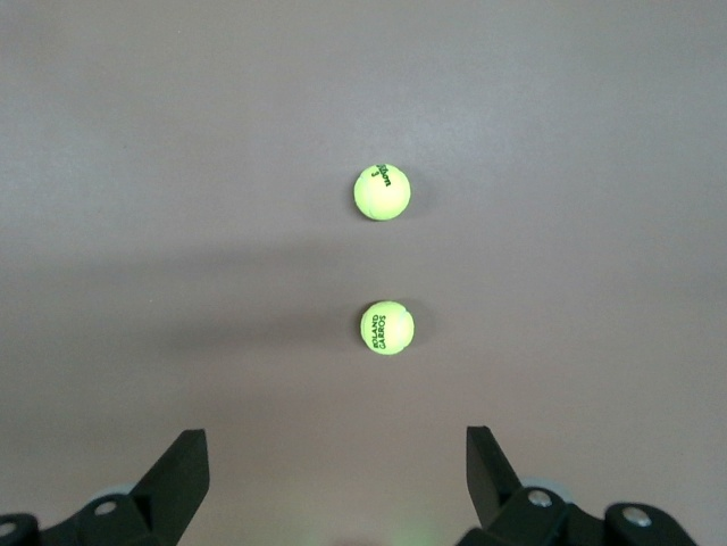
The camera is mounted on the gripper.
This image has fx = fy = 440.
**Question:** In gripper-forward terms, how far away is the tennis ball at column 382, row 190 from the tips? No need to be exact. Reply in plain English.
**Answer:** Counting only the direction the gripper points, the tennis ball at column 382, row 190 is ahead of the jaw tips by 36 centimetres.

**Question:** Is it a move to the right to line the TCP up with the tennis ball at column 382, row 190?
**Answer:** yep

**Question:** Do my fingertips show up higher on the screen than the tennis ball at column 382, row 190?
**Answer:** Nope.

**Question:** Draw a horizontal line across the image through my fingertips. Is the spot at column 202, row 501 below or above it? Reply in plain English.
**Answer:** The spot at column 202, row 501 appears below the fingertips in the image.

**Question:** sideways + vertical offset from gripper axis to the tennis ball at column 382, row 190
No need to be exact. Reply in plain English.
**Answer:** The in-plane displacement from the gripper axis to the tennis ball at column 382, row 190 amounts to 3 centimetres to the right and 12 centimetres up.

